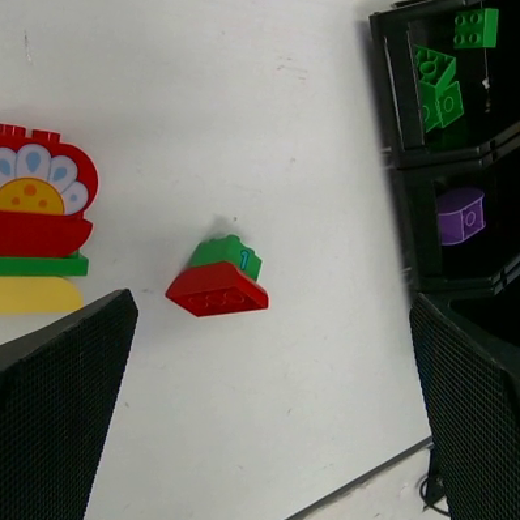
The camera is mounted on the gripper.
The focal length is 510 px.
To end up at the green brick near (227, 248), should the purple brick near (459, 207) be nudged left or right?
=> left
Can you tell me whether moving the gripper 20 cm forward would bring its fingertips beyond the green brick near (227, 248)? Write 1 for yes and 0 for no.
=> 1
